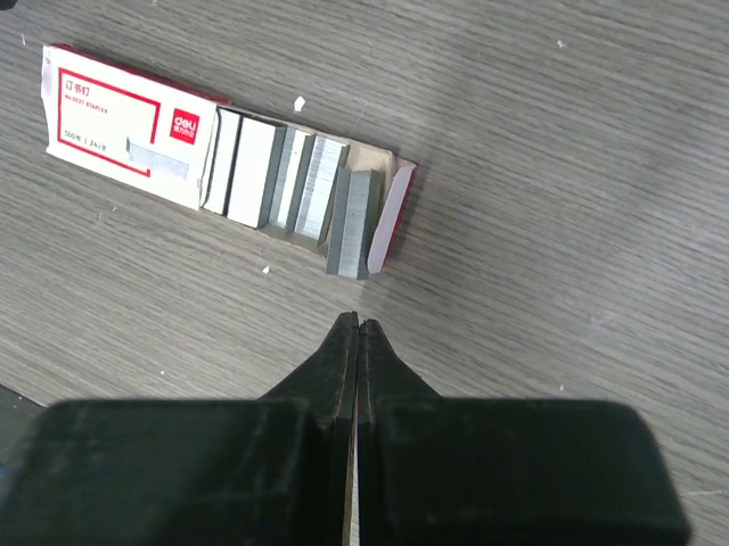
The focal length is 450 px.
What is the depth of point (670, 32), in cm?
11.9
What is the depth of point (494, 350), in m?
0.159
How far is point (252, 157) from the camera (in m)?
0.150
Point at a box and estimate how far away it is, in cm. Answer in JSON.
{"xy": [173, 141], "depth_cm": 15.3}
